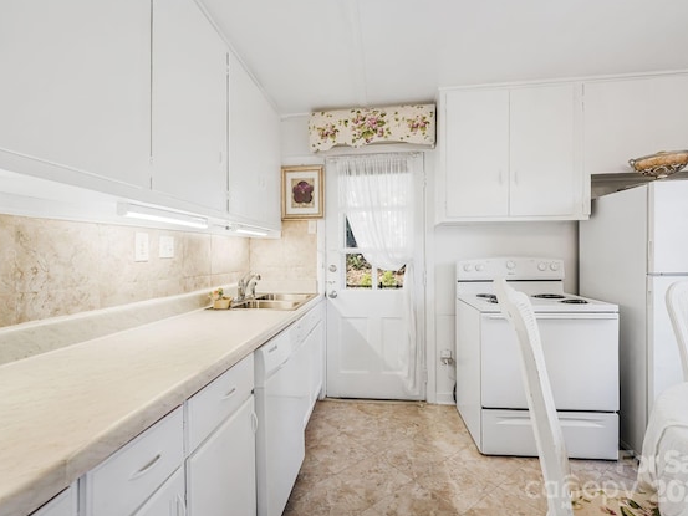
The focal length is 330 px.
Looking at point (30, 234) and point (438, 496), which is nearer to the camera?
point (30, 234)

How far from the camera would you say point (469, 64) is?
7.15 ft

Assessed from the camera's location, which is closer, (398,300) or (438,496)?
(438,496)

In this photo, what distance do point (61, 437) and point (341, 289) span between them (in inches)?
95.6

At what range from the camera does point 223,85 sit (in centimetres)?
177

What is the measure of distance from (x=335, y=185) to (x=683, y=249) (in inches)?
92.6

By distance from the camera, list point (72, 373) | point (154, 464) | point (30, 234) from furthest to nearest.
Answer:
point (30, 234) > point (72, 373) > point (154, 464)

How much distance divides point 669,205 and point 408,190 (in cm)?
164

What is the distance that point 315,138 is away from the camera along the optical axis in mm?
2788

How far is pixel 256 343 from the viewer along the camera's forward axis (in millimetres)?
1334

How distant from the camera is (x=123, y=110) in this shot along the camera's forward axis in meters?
1.07

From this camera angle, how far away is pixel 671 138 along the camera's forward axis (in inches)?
89.5

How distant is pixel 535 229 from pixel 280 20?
2.35 metres

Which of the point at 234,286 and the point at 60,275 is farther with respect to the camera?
the point at 234,286

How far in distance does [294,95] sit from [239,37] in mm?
739

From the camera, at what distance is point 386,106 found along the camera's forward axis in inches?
109

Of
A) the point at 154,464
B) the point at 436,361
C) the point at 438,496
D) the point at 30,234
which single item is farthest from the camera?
the point at 436,361

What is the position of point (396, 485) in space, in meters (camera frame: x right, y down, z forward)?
(0.29, 1.25, 1.83)

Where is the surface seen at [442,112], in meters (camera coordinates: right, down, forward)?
(0.73, -1.08, 2.48)

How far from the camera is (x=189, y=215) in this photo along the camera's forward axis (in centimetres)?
151

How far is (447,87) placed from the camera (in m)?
2.46

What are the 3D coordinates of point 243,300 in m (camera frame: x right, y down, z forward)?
(-0.71, 0.30, 2.37)

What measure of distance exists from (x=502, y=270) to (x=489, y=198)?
0.61m
